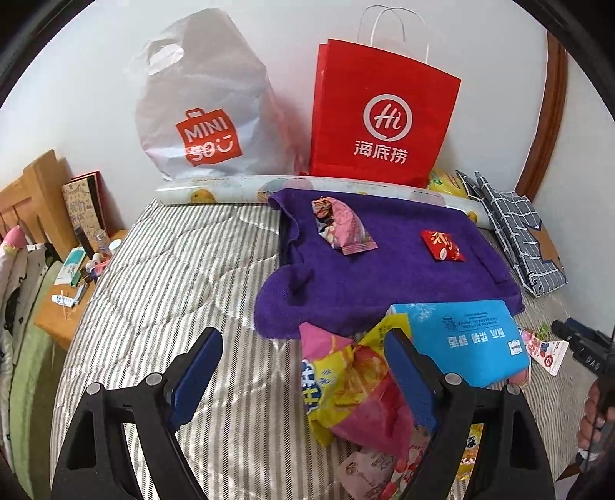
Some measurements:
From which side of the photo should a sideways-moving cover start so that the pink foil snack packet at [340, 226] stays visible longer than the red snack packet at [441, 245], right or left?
right

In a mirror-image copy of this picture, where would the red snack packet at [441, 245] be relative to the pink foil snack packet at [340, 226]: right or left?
left

